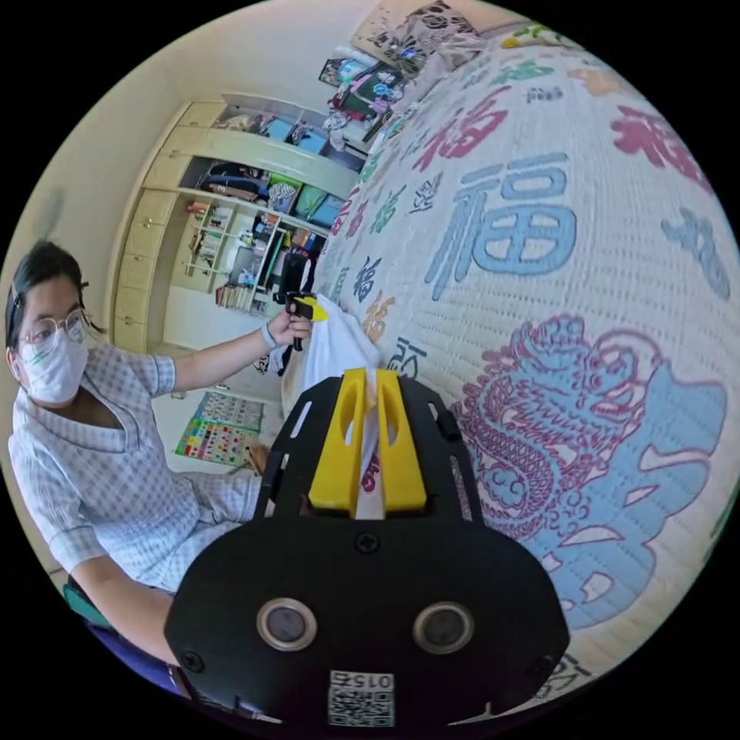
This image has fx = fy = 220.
(1) Can you tell how far pixel column 248, row 468 is from the camera?
a: 5.4 feet
b: 8.3 feet
Solution: a
(2) Identify whichever of pixel column 228, row 462 and pixel column 240, row 214 lies farther from the camera.
a: pixel column 228, row 462
b: pixel column 240, row 214
Solution: b
(3) If I'm looking through this camera, how far away is pixel column 201, row 343?
a: 2.3 feet
b: 1.2 feet
c: 8.6 feet
d: 4.4 feet
Solution: c
(4) Give me the depth of pixel column 232, row 451.
a: 10.0 feet
b: 5.6 feet
Solution: b
(5) Tell me how far it is between pixel column 232, row 451 and pixel column 248, row 468.
a: 0.8 feet
b: 1.7 feet
Solution: a
(6) Range to pixel column 240, row 257?
a: 10.7 feet
b: 7.4 feet
c: 5.2 feet
d: 3.6 feet
Solution: b
(7) Range to pixel column 260, row 243?
a: 7.1 feet
b: 4.6 feet
Solution: a
